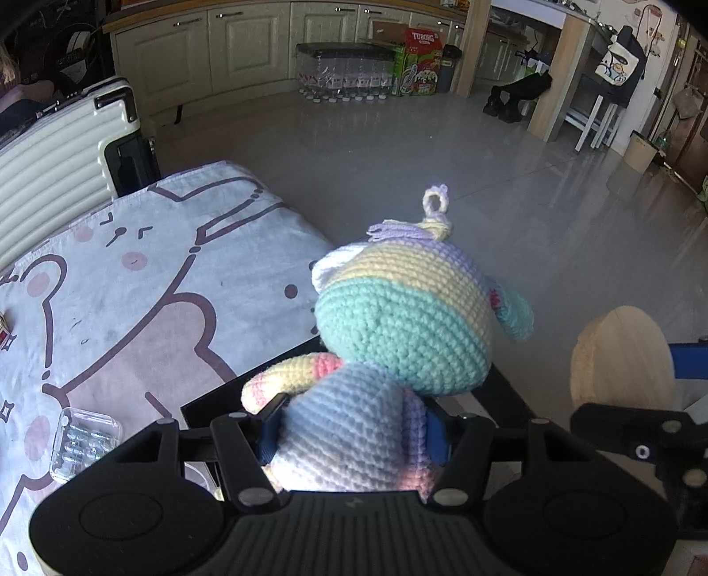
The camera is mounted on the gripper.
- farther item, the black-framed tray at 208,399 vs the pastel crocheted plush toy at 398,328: black-framed tray
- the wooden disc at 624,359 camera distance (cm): 10.4
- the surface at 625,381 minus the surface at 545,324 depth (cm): -46.5
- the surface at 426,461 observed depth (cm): 11.9
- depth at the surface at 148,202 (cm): 38.9
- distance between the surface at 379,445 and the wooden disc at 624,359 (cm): 10.9
